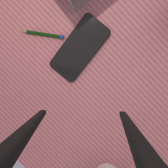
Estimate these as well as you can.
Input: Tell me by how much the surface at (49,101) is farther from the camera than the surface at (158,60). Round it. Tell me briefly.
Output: 5 cm behind.
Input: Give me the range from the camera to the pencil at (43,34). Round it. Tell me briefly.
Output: I'd say 34 cm.
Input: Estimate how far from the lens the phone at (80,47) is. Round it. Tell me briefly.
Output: Approximately 33 cm.
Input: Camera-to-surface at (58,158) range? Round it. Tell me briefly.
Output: The camera is 39 cm from the surface at (58,158).
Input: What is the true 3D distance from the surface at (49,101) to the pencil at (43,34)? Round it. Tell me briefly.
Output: Looks like 17 cm.
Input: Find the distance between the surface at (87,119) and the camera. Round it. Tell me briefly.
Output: 36 cm.
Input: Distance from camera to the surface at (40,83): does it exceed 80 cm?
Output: No.
